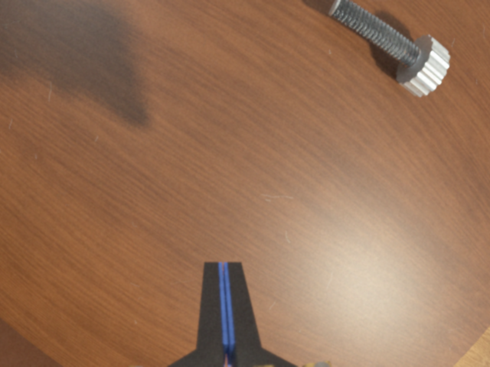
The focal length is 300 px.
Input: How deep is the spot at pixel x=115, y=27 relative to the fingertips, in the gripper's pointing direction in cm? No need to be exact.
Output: For the fingertips to be even with the spot at pixel x=115, y=27, the arm must advance 11 cm.
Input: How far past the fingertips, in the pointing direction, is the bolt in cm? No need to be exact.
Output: Counting only the direction the gripper points, the bolt is ahead of the jaw tips by 7 cm.
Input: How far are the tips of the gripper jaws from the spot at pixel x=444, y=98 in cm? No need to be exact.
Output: Distance from the fingertips to the spot at pixel x=444, y=98: 20 cm.
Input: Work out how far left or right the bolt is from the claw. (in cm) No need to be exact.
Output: Taken left-right from the claw, the bolt is located 12 cm to the right.
